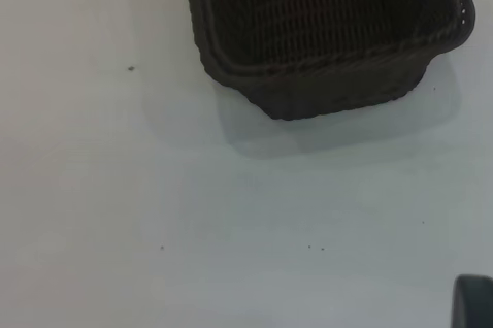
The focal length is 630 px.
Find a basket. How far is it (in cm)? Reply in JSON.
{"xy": [324, 10], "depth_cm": 56.5}
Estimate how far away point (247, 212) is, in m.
0.475
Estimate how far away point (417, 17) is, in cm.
50.0
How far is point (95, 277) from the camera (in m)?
0.448
